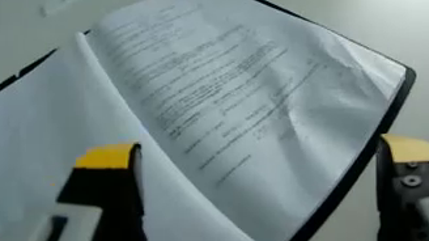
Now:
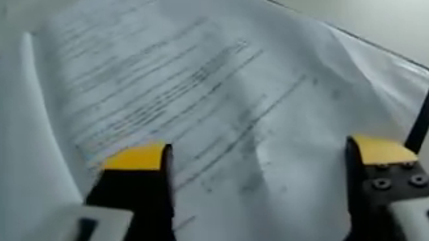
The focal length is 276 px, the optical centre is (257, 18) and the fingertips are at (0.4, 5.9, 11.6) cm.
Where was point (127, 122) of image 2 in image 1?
[194, 96]
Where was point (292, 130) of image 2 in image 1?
[310, 99]
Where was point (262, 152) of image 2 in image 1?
[293, 116]
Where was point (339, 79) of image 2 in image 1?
[341, 65]
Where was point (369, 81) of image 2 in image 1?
[363, 68]
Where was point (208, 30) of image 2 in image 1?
[245, 34]
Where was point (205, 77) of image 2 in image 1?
[248, 67]
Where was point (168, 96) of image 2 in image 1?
[222, 79]
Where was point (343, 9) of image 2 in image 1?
[344, 17]
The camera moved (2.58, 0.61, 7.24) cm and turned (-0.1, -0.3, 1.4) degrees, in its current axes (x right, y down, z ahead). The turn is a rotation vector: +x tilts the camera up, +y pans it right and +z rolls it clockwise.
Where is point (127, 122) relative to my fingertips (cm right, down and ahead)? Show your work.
In image 1: (194, 96)
Lens distortion: too large to triangulate
Depth by eye ≈ 13.4 cm
Right of the camera ≈ -7.2 cm
Down from the camera ≈ 5.8 cm
Offset = (right, down, depth) - fingertips = (-7.2, 5.8, 13.4) - (0.4, 5.9, 11.6) = (-7.6, -0.1, 1.8) cm
If I closed now, would that point be between the fingertips? no
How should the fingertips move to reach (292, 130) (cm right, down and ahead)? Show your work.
In image 1: (310, 99)
Lens distortion: small
Corrected for the turn = (310, 99) rotated by (0.1, 0.3, -1.4) degrees = (313, 97)
Parallax in y = 97 - 130 = -33 px
Pixels from centre = 97 - 18 = 79 px
Depth = (focal length · move down - pixels from centre · move ahead) / parallax = (276 · 0.61 - 79 · 7.24) / (-33) = (168.36 - 571.96) / (-33) = -403.6 / (-33) = 12.2 cm
Right of the camera ≈ 1.6 cm
Down from the camera ≈ 5.3 cm
Offset = (right, down, depth) - fingertips = (1.6, 5.3, 12.2) - (0.4, 5.9, 11.6) = (1.2, -0.6, 0.6) cm
If I closed now, would that point be between the fingertips? maybe
